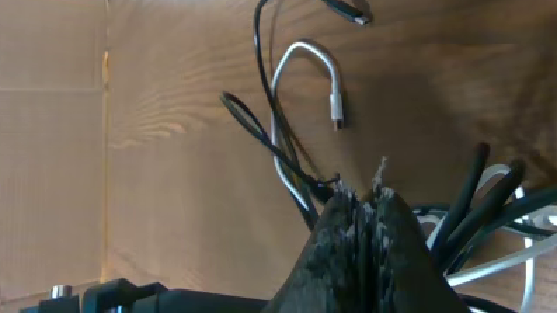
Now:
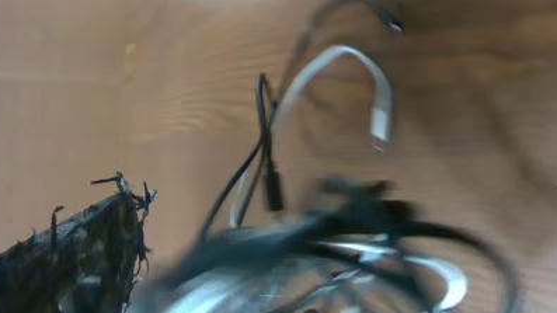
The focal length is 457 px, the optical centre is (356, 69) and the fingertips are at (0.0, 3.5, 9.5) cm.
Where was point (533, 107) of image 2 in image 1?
[496, 91]
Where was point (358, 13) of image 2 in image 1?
[322, 8]
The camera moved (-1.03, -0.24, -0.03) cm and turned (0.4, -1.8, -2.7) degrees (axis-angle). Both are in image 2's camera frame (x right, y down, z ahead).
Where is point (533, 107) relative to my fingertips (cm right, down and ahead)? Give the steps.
In image 1: (496, 91)
Lens distortion: small
Without the rotation = (496, 91) rotated by (-0.4, 1.8, 2.7) degrees = (511, 101)
Disparity in x = 511 - 533 = -22 px
Pixels from centre = 511 - 356 = 155 px
Depth = (focal length · move right - pixels from centre · move ahead) / disparity = (457 · (-1.03) - 155 · (-0.03)) / (-22) = (-470.71 - (-4.65)) / (-22) = -466.06 / (-22) = 21.2 cm
Right of the camera = (x - centre x) · depth / focal length = (533 - 356) · 21.2 / 457 = 8.2 cm
Down from the camera = (y - centre y) · depth / focal length = (107 - 69) · 21.2 / 457 = 1.8 cm
Offset = (right, down, depth) - fingertips = (8.2, 1.8, 21.2) - (0.0, 3.5, 9.5) = (8.2, -1.7, 11.7) cm
Between the fingers? no
